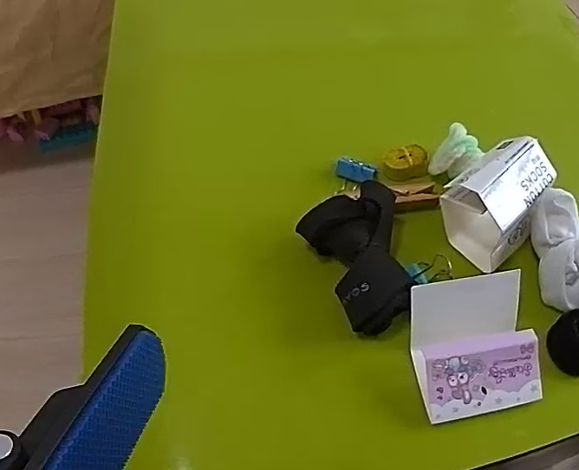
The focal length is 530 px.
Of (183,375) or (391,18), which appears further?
(391,18)

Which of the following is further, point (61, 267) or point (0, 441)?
point (61, 267)

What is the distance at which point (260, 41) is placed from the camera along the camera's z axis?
430 mm

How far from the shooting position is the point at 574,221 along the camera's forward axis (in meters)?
0.280

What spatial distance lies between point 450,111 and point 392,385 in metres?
0.220

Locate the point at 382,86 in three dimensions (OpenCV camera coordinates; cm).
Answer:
(7.1, -11.5, 40.0)

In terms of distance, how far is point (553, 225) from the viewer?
28.3 cm

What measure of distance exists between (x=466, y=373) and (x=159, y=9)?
1.350 feet

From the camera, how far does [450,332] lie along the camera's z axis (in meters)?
0.272

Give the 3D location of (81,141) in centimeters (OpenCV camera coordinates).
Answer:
(-37.7, -15.7, 89.7)

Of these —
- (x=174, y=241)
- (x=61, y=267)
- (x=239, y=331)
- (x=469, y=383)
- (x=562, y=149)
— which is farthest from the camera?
(x=61, y=267)

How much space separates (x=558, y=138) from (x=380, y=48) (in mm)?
168

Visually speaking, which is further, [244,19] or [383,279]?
[244,19]

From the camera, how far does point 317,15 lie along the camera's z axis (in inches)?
17.87

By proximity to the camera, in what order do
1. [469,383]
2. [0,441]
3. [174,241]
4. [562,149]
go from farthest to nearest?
1. [562,149]
2. [174,241]
3. [469,383]
4. [0,441]

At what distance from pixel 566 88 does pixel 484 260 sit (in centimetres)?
22.0

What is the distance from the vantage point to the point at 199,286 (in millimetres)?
305

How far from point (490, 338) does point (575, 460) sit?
47.5 centimetres

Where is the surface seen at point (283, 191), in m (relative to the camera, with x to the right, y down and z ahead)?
(-0.004, -0.028, 0.342)

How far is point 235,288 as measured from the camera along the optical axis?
303 millimetres

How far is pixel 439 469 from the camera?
0.796ft

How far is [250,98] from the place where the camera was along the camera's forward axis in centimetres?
39.0

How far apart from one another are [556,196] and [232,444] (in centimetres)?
22.6
